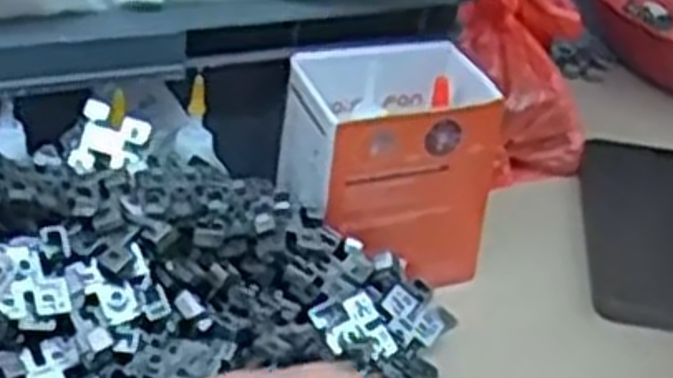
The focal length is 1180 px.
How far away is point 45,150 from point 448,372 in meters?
0.197

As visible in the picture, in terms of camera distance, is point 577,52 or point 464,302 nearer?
point 464,302

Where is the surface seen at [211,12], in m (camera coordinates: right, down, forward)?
(-0.056, -0.078, 0.527)

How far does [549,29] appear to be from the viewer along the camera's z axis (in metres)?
0.738

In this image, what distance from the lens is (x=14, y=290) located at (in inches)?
16.11

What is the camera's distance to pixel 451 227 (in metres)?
0.556

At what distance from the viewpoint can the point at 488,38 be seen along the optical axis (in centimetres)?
66.7

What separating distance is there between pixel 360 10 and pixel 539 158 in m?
0.171

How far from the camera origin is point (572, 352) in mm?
537

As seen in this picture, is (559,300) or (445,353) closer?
(445,353)

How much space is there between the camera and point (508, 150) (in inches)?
25.93

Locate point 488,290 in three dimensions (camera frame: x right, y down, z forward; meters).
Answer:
(0.073, 0.049, 0.566)

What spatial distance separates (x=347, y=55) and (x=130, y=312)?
16.7 centimetres

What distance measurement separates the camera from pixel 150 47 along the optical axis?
51.2 centimetres

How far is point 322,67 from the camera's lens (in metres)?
0.545

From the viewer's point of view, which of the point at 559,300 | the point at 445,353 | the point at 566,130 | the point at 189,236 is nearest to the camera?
the point at 189,236

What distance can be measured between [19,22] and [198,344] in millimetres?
159

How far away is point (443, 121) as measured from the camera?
20.51 inches

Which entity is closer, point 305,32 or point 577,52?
point 305,32

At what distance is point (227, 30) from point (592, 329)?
0.721 feet

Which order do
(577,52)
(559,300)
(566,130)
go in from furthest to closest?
1. (577,52)
2. (566,130)
3. (559,300)

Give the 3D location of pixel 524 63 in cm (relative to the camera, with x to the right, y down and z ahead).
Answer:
(10.7, -7.1, 67.1)
